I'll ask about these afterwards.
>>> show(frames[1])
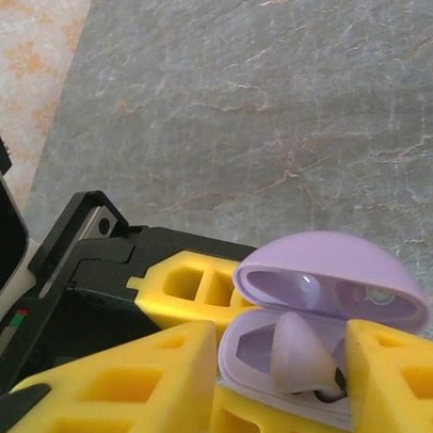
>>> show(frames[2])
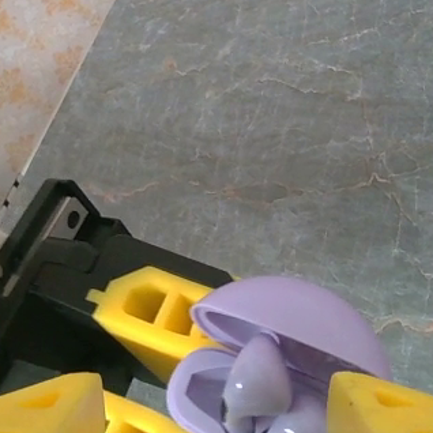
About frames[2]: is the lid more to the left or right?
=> right
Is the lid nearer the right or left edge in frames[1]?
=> right
